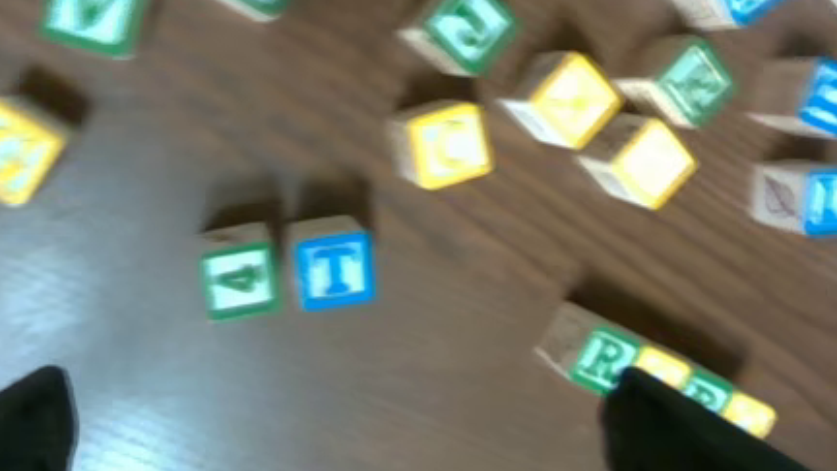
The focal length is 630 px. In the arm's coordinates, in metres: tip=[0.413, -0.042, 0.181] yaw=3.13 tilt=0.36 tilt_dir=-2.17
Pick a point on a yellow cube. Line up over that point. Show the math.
Yellow cube: pixel (4, 152)
Going straight down, the gripper lands at: (242, 191)
Offset right in the picture ≈ -0.088 m
Offset up in the picture ≈ 0.021 m
Picture right, in the arm's axes = (cos(yaw), sin(yaw)) = (cos(3.13), sin(3.13)) = (-1.000, 0.012)
Picture up, in the arm's axes = (-sin(yaw), cos(yaw)) = (-0.012, -1.000)
Move = offset right × picture right + offset up × picture up = -0.088 × (-1.000, 0.012) + 0.021 × (-0.012, -1.000) = (0.088, -0.022) m
Goal = tip + move = (0.413, -0.042) + (0.088, -0.022) = (0.501, -0.064) m
Distance to move = √(0.088² + (-0.022)²) = 0.091 m
Already lined up (within 0.02 m)? 0.091 ≥ 0.02, so no
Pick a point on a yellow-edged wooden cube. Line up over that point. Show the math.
Yellow-edged wooden cube: pixel (636, 159)
Going straight down, the gripper lands at: (242, 191)
Offset right in the picture ≈ 0.170 m
Offset up in the picture ≈ 0.015 m
Picture right, in the arm's axes = (cos(yaw), sin(yaw)) = (cos(3.13), sin(3.13)) = (-1.000, 0.012)
Picture up, in the arm's axes = (-sin(yaw), cos(yaw)) = (-0.012, -1.000)
Move = offset right × picture right + offset up × picture up = 0.170 × (-1.000, 0.012) + 0.015 × (-0.012, -1.000) = (-0.170, -0.013) m
Goal = tip + move = (0.413, -0.042) + (-0.170, -0.013) = (0.243, -0.055) m
Distance to move = √((-0.170)² + (-0.013)²) = 0.170 m
Already lined up (within 0.02 m)? 0.170 ≥ 0.02, so no
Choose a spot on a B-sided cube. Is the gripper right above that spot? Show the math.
B-sided cube: pixel (564, 103)
Going straight down, the gripper lands at: (242, 191)
Offset right in the picture ≈ 0.133 m
Offset up in the picture ≈ 0.040 m
Picture right, in the arm's axes = (cos(yaw), sin(yaw)) = (cos(3.13), sin(3.13)) = (-1.000, 0.012)
Picture up, in the arm's axes = (-sin(yaw), cos(yaw)) = (-0.012, -1.000)
Move = offset right × picture right + offset up × picture up = 0.133 × (-1.000, 0.012) + 0.040 × (-0.012, -1.000) = (-0.133, -0.038) m
Goal = tip + move = (0.413, -0.042) + (-0.133, -0.038) = (0.280, -0.080) m
Distance to move = √((-0.133)² + (-0.038)²) = 0.138 m
Lined up (within 0.02 m)? 0.138 ≥ 0.02, so no
